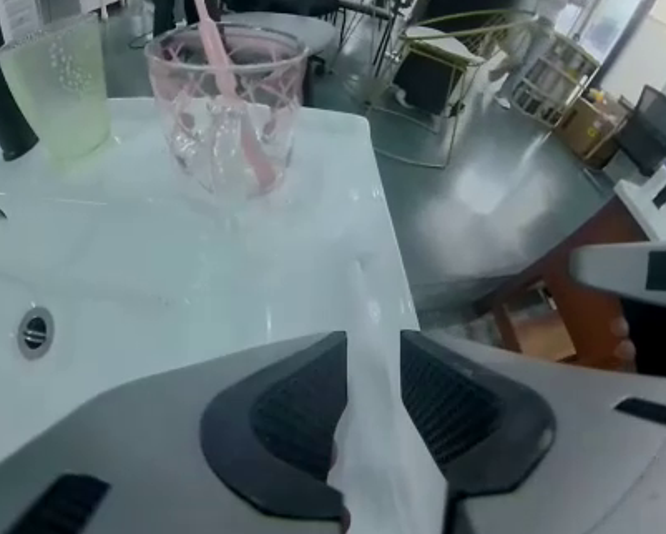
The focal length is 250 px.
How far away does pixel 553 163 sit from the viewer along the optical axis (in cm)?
135.0

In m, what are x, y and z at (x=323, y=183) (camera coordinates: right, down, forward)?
(-0.008, -0.060, 0.177)

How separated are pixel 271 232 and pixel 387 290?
0.257ft

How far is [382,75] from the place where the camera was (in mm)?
1360

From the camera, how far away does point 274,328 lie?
12.7cm

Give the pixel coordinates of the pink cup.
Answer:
[228,107]

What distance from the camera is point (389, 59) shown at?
4.657 feet

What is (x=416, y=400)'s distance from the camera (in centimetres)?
9.9

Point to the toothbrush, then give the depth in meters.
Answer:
(205, 25), 0.106 meters

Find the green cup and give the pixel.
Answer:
(58, 87)

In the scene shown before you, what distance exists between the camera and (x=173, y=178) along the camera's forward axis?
0.16 metres

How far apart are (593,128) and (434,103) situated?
1.93m

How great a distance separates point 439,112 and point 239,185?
4.953ft

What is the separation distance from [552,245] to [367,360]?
49.64 inches

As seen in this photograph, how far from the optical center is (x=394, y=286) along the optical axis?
14.9cm

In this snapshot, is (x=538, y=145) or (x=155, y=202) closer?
(x=155, y=202)

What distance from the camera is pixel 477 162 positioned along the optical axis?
1086 mm

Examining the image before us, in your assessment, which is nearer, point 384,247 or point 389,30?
point 384,247

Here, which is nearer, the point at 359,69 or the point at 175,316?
the point at 175,316

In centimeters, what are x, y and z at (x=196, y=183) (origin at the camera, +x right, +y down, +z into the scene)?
(-9.1, -5.1, 15.1)
